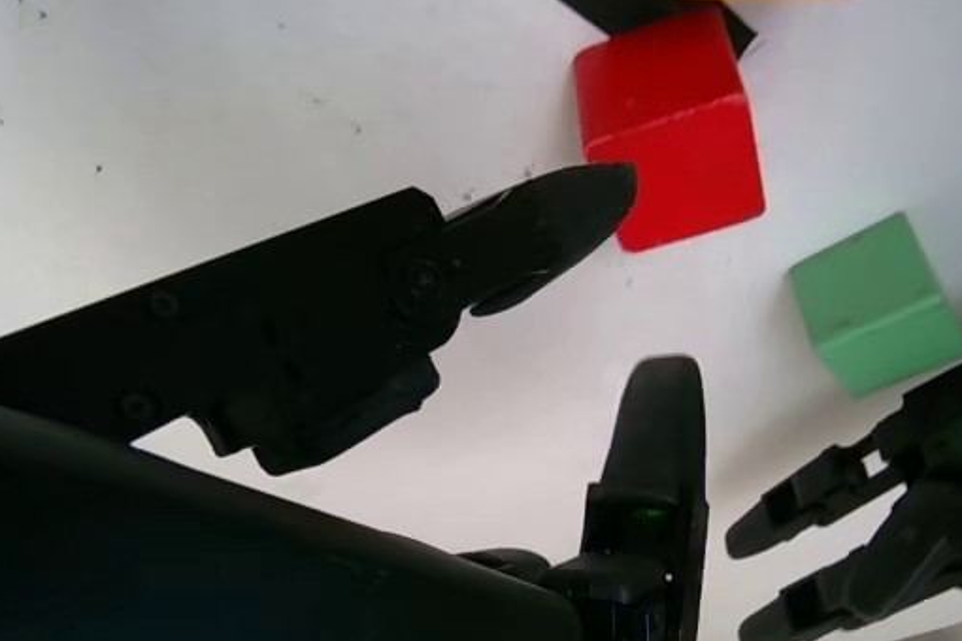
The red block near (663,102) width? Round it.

The real width of the red block near (663,102) is roughly 4 centimeters.

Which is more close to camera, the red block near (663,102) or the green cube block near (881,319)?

Looking at the red block near (663,102) and the green cube block near (881,319), what sits nearer the lens is the red block.

